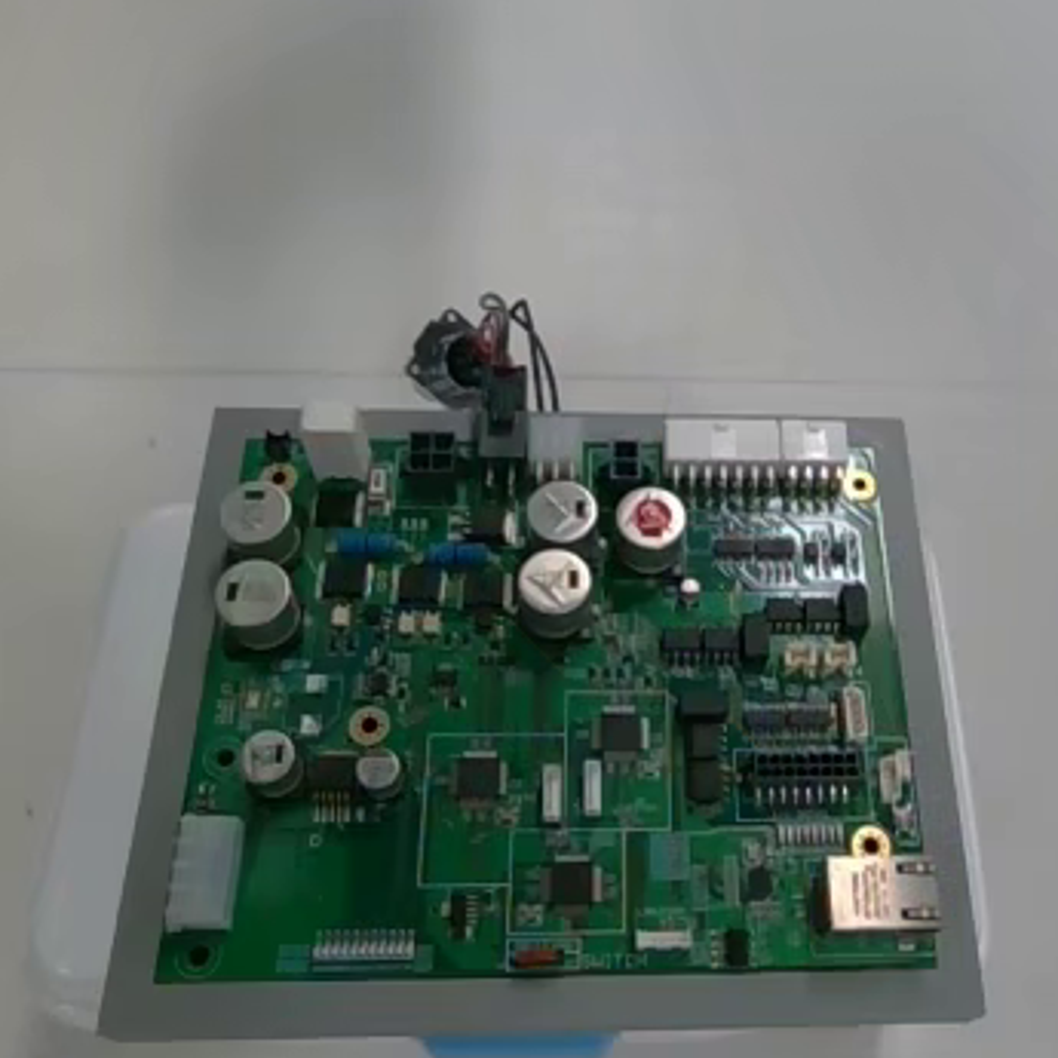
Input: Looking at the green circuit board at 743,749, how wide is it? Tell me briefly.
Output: The green circuit board at 743,749: about 17.0 centimetres.
